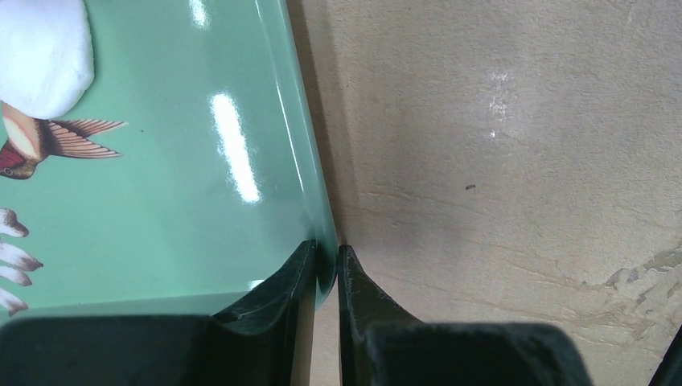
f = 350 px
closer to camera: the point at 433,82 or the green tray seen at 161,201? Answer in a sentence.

It's the point at 433,82.

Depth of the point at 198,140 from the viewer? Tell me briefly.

133 mm, roughly.

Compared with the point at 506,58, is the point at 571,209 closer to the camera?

No

